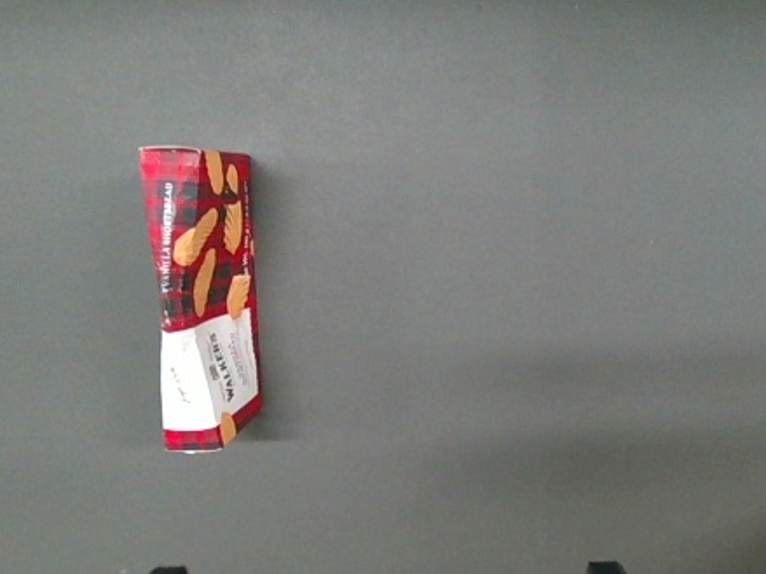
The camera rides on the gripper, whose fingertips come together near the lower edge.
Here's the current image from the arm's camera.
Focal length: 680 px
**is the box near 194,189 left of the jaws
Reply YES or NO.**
YES

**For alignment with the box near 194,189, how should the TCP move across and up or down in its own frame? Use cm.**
left 14.4 cm, then up 11.3 cm

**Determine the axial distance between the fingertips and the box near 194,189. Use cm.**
30.5 cm

